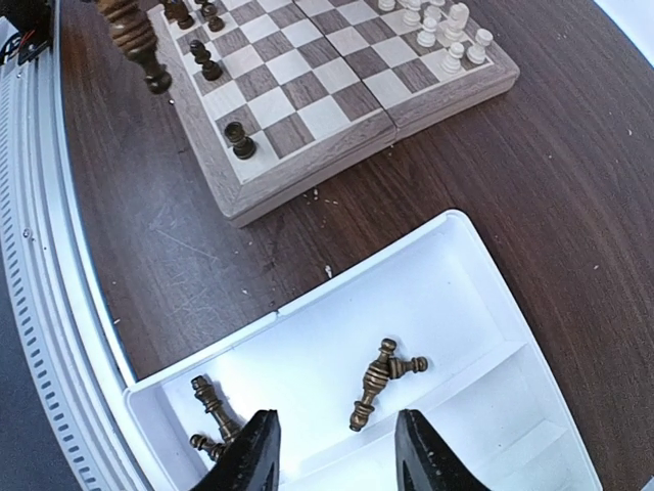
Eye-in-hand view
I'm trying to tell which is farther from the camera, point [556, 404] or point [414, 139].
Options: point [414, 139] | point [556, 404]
point [414, 139]

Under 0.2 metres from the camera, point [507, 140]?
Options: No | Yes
No

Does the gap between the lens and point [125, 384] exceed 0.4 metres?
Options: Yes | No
No

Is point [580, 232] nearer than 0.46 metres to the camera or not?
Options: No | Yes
Yes

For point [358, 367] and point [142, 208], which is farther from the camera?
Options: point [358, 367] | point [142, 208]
point [142, 208]

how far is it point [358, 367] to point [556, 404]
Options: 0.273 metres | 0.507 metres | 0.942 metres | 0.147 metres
0.147 metres

